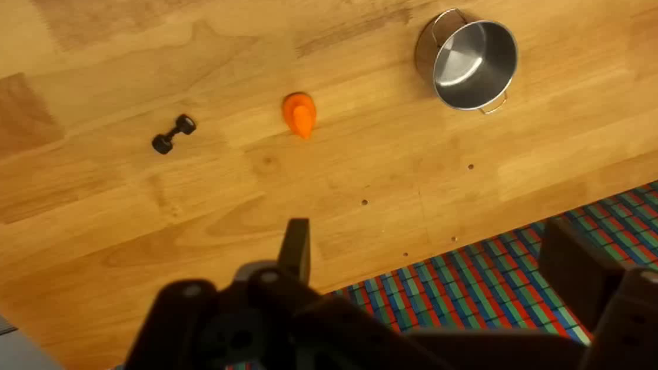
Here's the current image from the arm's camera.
depth of the duck at (299, 114)
1. 80 mm 2. 473 mm 3. 145 mm 4. 262 mm

2

camera to the surface at (617, 86) distance pls
1. 878 mm 2. 573 mm

2

Which lies at a shorter distance from the camera: the surface at (547, 75) or the surface at (8, 2)?
1. the surface at (8, 2) 2. the surface at (547, 75)

1

I need to know which of the surface at (232, 110) and the surface at (99, 302) is farther from the camera.
1. the surface at (99, 302) 2. the surface at (232, 110)

1

The surface at (547, 75) to the duck at (299, 114), how far?
1. 541 mm 2. 120 mm 3. 328 mm 4. 199 mm

3

Range to the surface at (70, 68)?
1. 124 mm 2. 237 mm 3. 455 mm 4. 65 mm

3

Has the surface at (257, 96) got more than 680 mm of space between it and the camera?
1. No 2. Yes

1

